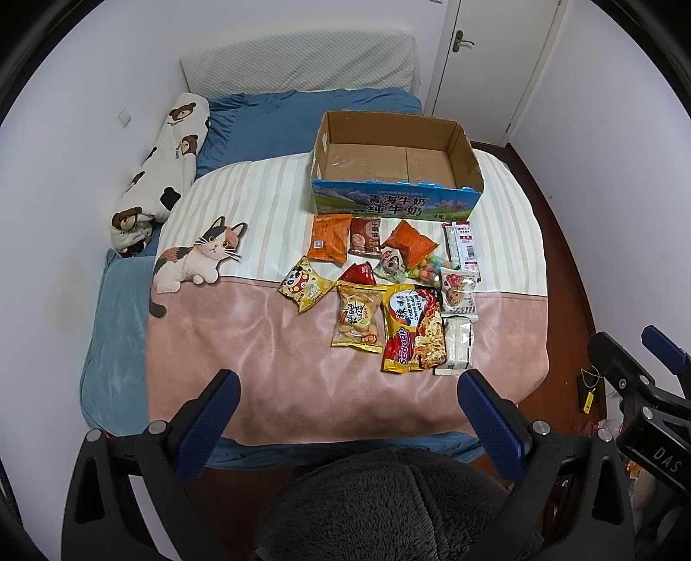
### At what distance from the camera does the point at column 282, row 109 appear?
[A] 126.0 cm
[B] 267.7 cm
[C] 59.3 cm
[A]

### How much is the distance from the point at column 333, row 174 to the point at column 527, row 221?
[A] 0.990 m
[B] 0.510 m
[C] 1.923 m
[B]

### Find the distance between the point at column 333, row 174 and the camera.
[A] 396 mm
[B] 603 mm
[B]

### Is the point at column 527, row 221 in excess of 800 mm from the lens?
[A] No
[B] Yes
[A]

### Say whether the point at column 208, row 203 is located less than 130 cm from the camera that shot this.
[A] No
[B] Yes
[B]

